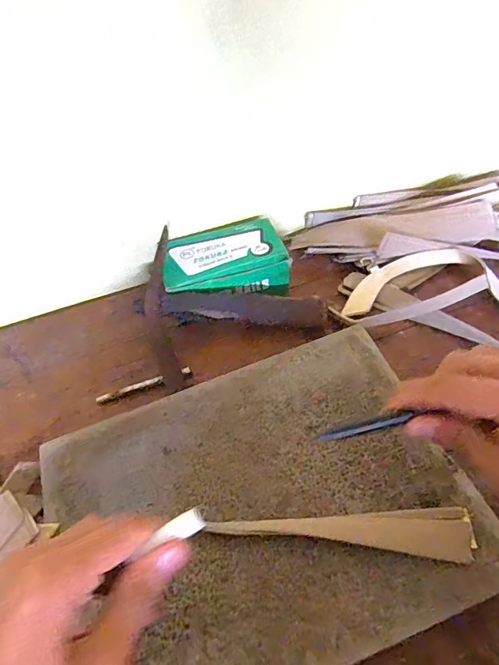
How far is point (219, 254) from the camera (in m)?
0.421
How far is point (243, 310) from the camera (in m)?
0.406
